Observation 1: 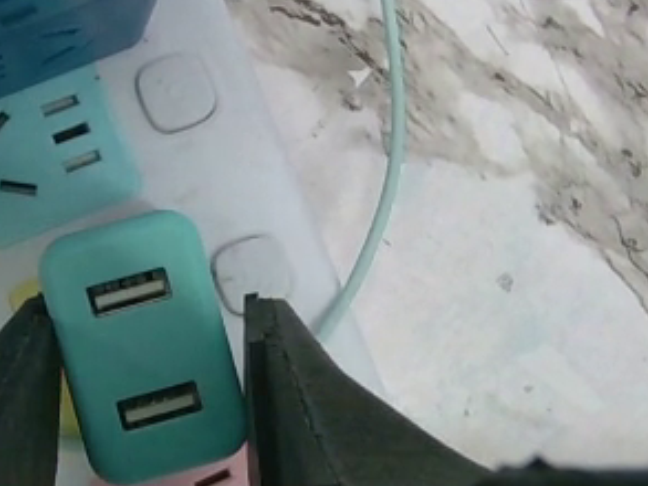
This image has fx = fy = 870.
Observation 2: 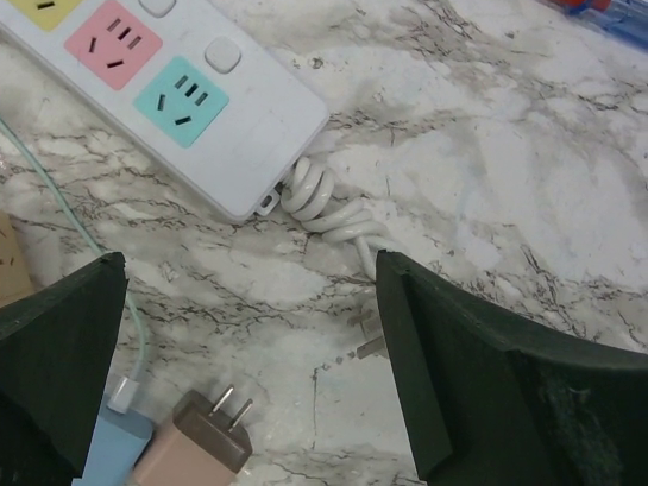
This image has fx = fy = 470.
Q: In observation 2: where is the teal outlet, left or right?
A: Left
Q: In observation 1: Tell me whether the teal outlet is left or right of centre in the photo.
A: Left
